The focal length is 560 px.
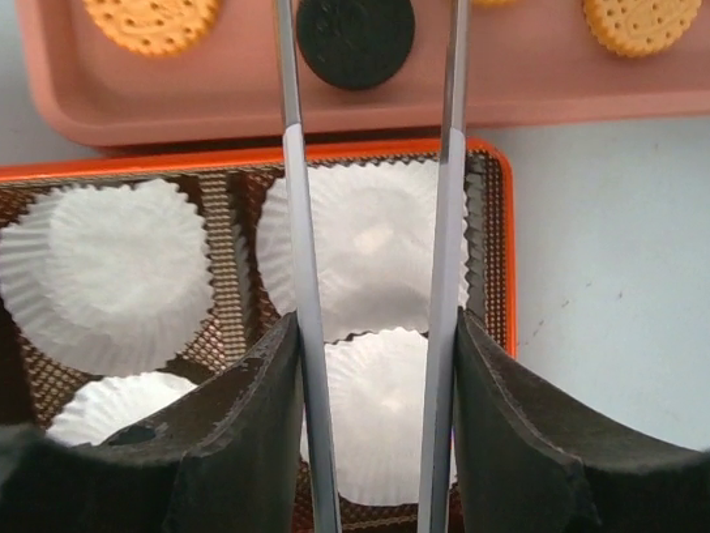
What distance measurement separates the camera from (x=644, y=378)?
11.31 inches

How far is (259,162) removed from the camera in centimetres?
19.5

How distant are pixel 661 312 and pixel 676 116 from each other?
9.7 cm

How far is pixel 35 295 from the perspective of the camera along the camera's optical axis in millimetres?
241

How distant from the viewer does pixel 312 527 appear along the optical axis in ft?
0.922

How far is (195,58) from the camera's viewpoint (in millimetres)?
219

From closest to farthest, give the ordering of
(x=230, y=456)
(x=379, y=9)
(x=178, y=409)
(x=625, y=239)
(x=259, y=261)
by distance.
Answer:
(x=230, y=456), (x=178, y=409), (x=379, y=9), (x=259, y=261), (x=625, y=239)

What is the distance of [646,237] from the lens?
0.883 feet

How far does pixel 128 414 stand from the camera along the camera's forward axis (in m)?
0.257

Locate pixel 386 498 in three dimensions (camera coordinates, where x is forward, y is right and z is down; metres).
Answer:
(0.279, 0.016, 0.115)

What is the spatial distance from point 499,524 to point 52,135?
9.29 inches

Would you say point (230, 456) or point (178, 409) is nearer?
point (230, 456)

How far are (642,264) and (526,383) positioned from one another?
0.694ft

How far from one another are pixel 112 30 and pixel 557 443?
20.7cm

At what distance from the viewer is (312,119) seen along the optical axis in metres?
0.212

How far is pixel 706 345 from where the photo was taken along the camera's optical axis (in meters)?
0.285

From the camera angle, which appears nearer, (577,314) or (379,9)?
(379,9)

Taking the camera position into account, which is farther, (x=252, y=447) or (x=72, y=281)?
(x=72, y=281)

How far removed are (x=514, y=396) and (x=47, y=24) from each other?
203 millimetres

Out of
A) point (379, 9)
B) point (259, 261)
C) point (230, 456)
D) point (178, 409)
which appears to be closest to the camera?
point (230, 456)

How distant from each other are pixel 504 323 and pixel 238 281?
4.11 inches

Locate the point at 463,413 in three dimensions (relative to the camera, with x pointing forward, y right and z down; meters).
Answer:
(0.112, 0.022, 0.029)

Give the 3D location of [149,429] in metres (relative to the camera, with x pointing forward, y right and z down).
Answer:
(0.079, -0.028, 0.022)
